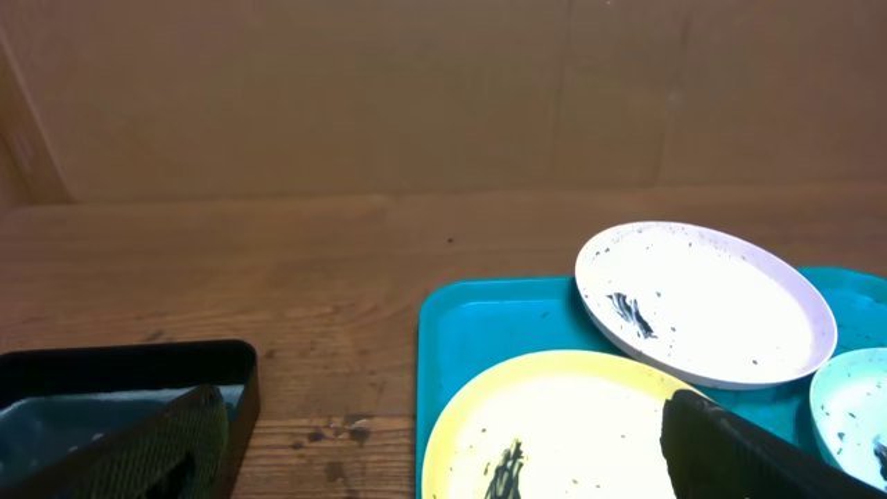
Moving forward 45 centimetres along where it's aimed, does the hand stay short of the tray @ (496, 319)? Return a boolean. false
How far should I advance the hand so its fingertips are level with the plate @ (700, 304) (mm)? 244 millimetres
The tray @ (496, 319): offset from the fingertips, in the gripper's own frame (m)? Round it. right 0.04 metres, then down 0.14 metres, then forward 0.24 metres
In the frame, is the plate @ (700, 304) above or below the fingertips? above
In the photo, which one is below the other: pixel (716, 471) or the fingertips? pixel (716, 471)
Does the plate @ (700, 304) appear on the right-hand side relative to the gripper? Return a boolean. true
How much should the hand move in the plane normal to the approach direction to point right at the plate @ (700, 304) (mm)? right 212 millimetres, then down 131 millimetres
